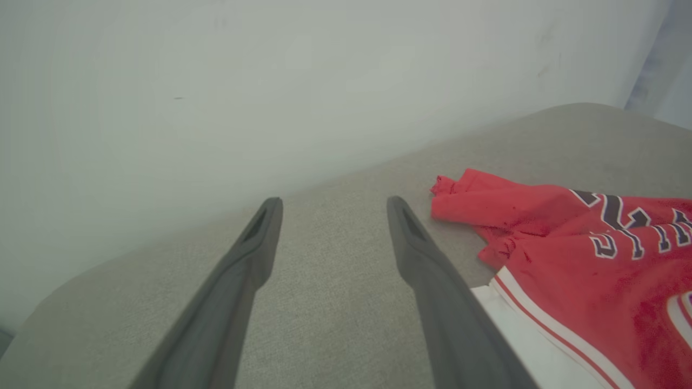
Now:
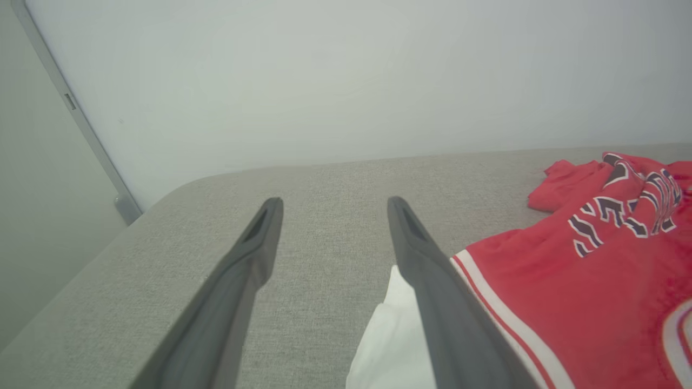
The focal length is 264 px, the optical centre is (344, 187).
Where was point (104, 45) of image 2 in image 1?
out of view
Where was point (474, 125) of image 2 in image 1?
[360, 136]
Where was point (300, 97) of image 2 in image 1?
[166, 147]
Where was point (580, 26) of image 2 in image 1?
[428, 35]
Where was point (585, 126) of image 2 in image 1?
[447, 118]
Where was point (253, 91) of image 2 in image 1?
[101, 152]
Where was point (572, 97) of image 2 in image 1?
[433, 97]
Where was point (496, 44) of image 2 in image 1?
[361, 61]
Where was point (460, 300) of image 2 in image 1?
on the gripper
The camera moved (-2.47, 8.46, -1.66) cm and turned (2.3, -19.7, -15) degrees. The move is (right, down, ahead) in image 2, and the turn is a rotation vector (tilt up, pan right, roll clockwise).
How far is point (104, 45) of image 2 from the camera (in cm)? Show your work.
In image 1: out of view, so can't triangulate
Depth by eye ≈ 54.5 cm
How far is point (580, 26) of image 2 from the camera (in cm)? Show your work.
In image 1: (428, 35)
Lens distortion: too large to triangulate
Depth by eye ≈ 45.8 cm
